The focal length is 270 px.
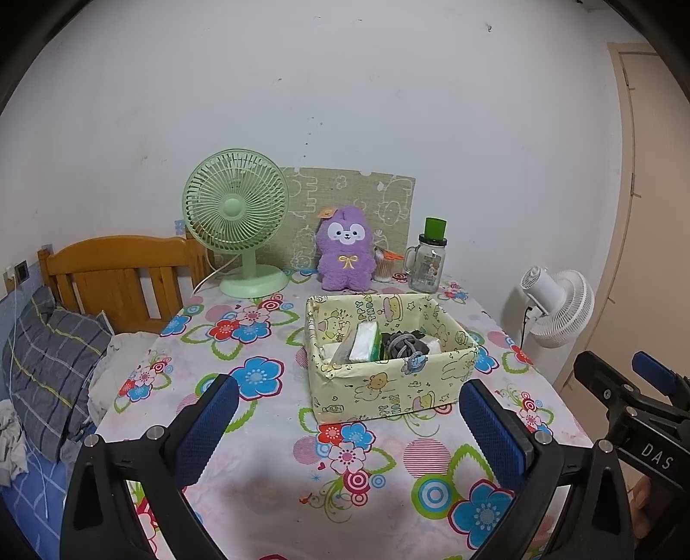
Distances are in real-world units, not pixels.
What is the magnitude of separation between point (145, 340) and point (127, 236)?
0.373 m

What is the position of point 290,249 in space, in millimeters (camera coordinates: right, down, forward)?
(-161, -147, 724)

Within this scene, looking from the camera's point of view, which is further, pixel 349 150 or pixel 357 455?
pixel 349 150

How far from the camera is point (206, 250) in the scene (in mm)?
651

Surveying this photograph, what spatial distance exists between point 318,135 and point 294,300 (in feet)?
1.418

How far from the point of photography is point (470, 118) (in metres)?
0.583

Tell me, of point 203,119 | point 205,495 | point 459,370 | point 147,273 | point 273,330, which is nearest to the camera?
point 205,495

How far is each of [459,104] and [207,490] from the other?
0.976 metres

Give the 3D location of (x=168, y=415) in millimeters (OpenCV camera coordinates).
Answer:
(-235, 149, 267)

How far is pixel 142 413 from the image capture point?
0.255m

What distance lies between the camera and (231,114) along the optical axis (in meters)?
0.526

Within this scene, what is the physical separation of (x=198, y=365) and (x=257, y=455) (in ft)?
0.625

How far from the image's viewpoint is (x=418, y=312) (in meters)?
0.423

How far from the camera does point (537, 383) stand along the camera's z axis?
362 millimetres

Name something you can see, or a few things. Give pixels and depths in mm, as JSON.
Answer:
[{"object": "flowered tablecloth", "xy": [268, 465], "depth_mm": 237}, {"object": "green desk fan", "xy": [236, 216], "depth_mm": 449}, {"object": "purple plush toy", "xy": [345, 254], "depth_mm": 617}, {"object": "patterned board", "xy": [352, 198], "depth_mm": 678}, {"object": "green lid", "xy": [435, 229], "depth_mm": 599}, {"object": "green-and-white tissue pack", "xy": [365, 343], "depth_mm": 277}]

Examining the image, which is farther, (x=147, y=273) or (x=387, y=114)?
(x=147, y=273)

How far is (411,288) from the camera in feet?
2.230

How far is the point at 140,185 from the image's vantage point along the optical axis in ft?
1.834
